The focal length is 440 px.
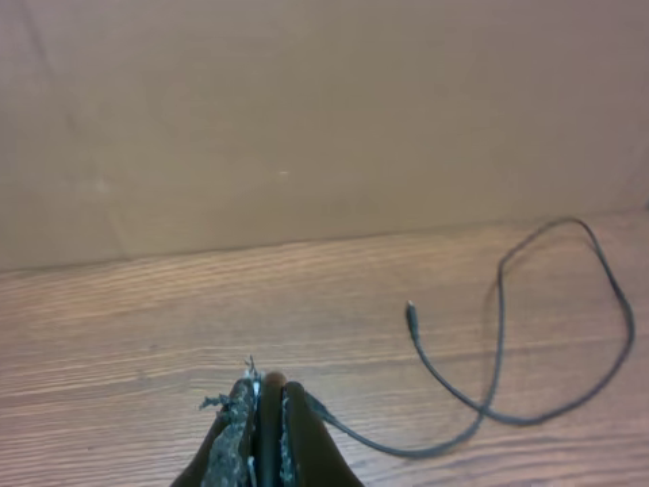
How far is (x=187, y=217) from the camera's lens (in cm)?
48.7

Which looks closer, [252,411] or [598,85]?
[252,411]

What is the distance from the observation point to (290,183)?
47.9cm

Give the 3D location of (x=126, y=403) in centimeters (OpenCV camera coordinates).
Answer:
(-19.0, 15.4, 40.3)

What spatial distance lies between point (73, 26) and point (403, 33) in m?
0.271

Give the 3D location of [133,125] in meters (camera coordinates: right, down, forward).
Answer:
(-0.180, -0.111, 0.395)

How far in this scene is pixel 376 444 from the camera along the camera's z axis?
393mm

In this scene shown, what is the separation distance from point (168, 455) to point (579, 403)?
0.377m

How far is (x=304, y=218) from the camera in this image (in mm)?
520

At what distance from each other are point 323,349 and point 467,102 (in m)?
0.284

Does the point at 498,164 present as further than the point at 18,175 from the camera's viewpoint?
Yes

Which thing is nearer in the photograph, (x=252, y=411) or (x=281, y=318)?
(x=252, y=411)

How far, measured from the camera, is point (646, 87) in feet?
1.539

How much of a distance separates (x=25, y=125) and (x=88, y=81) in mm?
80

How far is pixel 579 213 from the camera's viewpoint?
59.9cm

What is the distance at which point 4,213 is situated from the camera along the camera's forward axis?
43.7cm

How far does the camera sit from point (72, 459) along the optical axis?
14.44 inches

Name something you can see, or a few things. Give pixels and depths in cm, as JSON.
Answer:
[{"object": "cardboard", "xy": [254, 122], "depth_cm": 41.7}]
